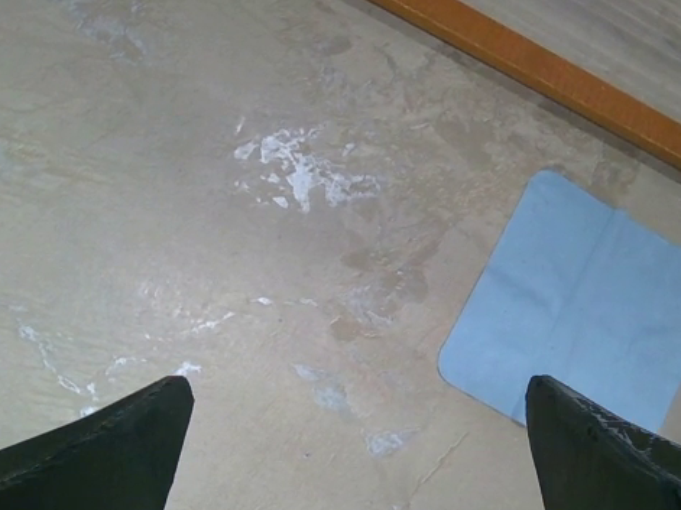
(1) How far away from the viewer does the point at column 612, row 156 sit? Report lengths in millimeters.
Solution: Roughly 323 mm from the viewpoint.
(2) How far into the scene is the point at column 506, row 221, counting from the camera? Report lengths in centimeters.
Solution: The camera is 31.1 cm from the point at column 506, row 221.
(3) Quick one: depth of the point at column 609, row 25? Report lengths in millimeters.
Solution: It's 337 mm away.
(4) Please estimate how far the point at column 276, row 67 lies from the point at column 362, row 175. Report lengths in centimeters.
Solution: Somewhere around 7.4 cm.
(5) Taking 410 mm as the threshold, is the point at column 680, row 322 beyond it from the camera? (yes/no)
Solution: No.
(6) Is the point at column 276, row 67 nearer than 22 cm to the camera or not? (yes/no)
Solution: No.
